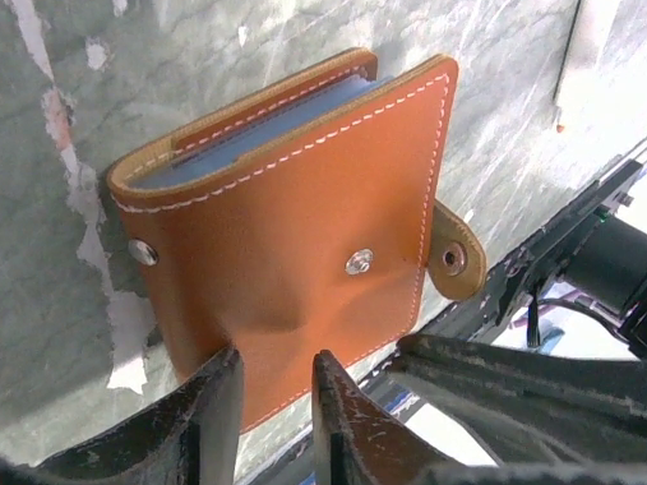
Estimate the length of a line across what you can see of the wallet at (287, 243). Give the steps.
Actual size ≈ 8.0 cm
Edge pixels: (153, 307), (438, 172)
Size in the image = √((438 − 153)² + (307 − 172)²) = 315 px
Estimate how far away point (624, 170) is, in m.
0.459
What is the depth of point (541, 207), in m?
0.348
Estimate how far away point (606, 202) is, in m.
0.447
